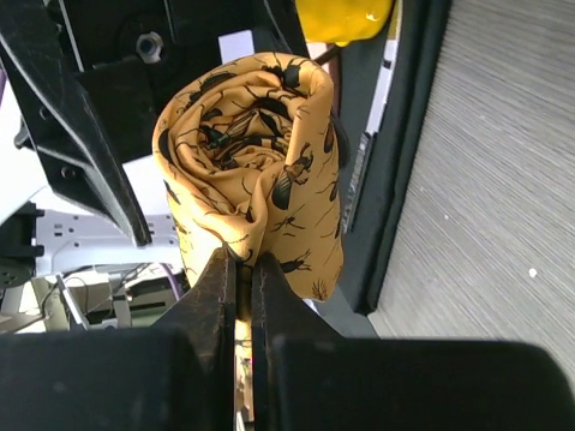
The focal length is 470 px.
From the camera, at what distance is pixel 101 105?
219 mm

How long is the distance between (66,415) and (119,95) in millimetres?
215

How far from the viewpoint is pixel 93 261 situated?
53.4cm

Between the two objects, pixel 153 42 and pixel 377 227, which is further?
pixel 377 227

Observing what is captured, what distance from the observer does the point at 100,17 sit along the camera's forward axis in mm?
213

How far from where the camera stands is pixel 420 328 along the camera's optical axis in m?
0.390

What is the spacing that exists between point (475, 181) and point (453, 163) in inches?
0.96

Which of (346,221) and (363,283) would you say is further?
(346,221)

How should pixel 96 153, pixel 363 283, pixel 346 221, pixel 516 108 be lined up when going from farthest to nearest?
pixel 346 221 → pixel 363 283 → pixel 516 108 → pixel 96 153

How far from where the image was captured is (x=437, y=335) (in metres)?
0.366

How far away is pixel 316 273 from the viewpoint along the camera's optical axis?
16.4cm

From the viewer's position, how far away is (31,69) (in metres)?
0.173

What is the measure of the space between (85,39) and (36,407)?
8.73 inches

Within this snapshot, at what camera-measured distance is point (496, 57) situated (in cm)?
27.2

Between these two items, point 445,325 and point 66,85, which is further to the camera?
point 445,325

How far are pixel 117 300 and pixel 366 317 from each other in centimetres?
72.3

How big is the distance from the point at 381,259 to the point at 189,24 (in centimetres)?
27.7

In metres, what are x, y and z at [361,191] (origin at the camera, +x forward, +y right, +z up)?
(0.445, 0.069, 0.023)

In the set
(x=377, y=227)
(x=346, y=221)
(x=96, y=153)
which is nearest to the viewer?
(x=96, y=153)

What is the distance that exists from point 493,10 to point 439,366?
28.8 cm

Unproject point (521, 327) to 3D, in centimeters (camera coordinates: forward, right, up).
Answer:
(28.2, 13.6, -6.5)

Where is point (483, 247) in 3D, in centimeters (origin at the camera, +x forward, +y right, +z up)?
(30.5, 12.3, -2.0)

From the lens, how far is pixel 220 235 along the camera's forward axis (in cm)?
13.5
